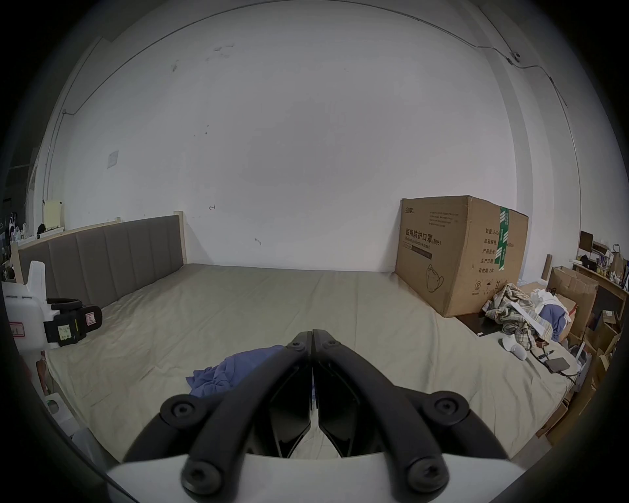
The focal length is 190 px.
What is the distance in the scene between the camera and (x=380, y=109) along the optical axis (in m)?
0.937

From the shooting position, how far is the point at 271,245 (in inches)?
46.26

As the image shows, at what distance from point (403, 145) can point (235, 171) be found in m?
1.109

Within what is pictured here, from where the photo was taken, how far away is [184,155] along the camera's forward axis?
1.025 m

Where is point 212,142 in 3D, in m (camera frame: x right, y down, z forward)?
(-0.701, -0.750, 1.010)

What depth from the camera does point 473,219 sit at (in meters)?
0.528

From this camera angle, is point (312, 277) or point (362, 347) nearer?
point (362, 347)

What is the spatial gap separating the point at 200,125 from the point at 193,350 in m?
1.400

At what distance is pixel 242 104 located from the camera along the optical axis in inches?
37.12

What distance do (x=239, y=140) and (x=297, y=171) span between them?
45.4 cm

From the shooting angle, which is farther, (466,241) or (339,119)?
(339,119)

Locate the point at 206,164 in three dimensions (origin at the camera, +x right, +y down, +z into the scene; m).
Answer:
(-0.744, -0.599, 1.048)

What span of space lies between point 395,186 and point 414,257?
1.546ft

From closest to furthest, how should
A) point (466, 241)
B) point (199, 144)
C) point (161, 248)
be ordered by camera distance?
point (466, 241) < point (161, 248) < point (199, 144)

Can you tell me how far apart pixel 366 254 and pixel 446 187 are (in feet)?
2.528

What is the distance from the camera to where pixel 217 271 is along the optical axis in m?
1.063

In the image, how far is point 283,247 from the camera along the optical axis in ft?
3.858

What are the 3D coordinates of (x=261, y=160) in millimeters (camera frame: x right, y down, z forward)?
(-330, -571, 1047)

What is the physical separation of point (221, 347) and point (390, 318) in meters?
0.588

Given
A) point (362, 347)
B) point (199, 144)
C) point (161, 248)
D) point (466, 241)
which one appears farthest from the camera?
point (199, 144)

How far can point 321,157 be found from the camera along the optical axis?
40.94 inches

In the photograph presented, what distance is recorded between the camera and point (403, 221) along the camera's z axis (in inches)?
42.93

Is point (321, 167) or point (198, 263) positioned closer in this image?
point (321, 167)
